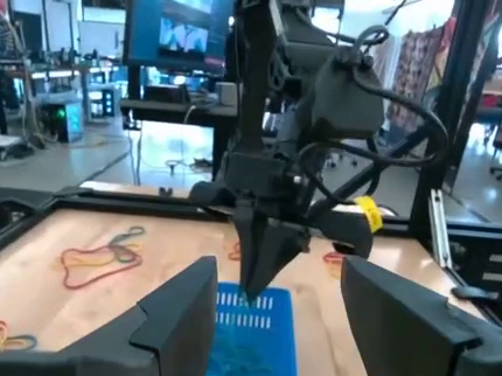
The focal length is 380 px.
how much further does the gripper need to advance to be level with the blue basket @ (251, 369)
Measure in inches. About 8.6 inches.
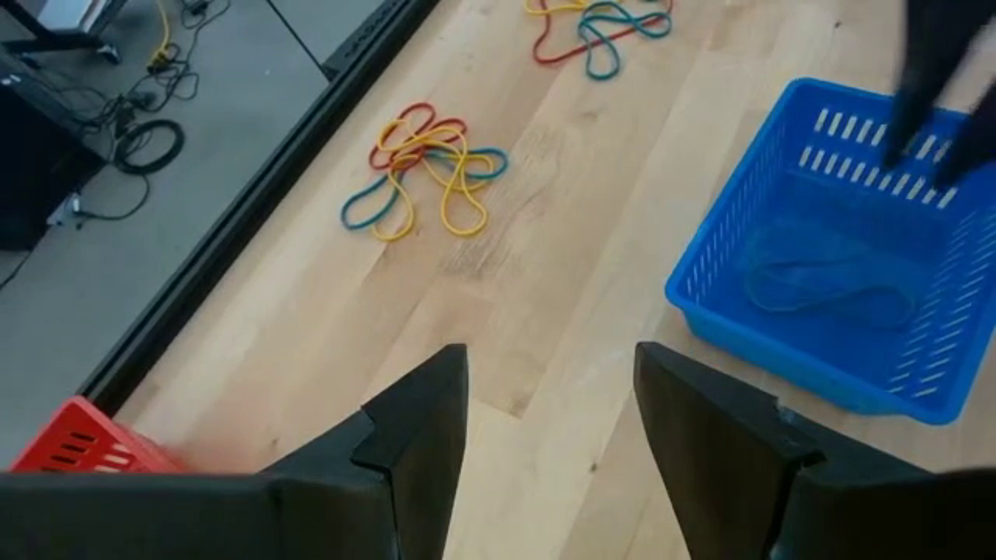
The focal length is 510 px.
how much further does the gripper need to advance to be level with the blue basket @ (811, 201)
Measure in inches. About 7.6 inches.
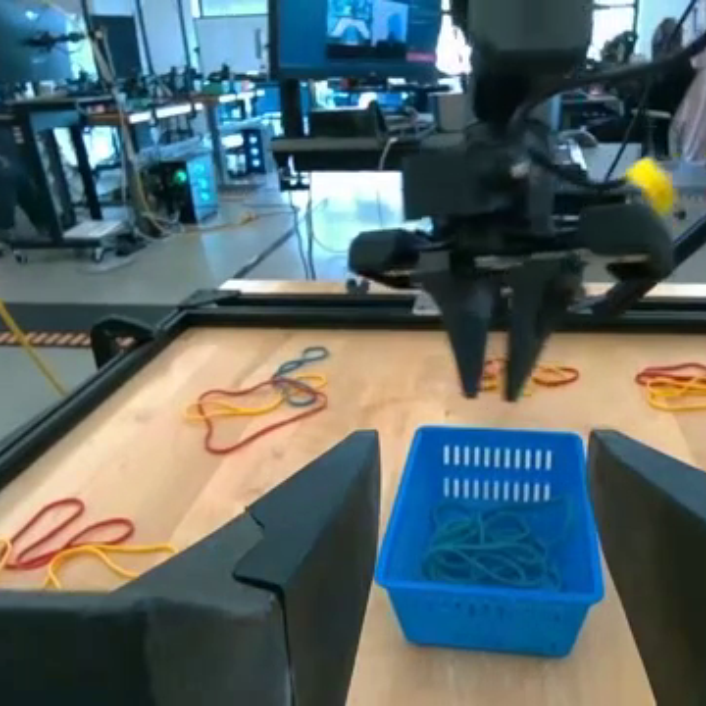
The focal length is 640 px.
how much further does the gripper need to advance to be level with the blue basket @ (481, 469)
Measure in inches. About 11.6 inches.
